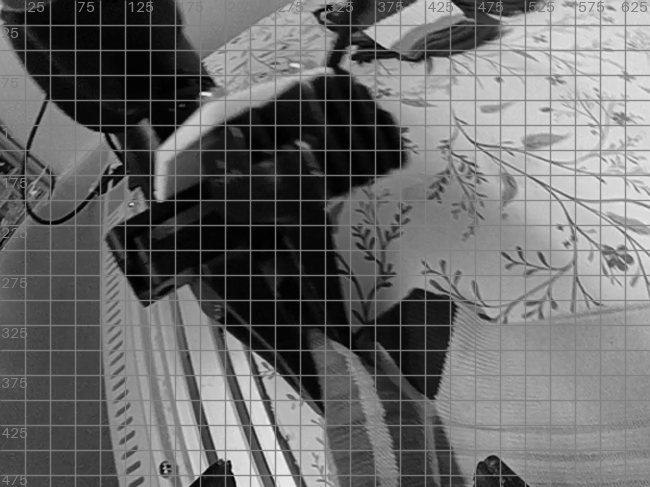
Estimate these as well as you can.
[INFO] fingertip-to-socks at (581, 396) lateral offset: right: 3.5 in
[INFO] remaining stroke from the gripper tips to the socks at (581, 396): 1.4 in
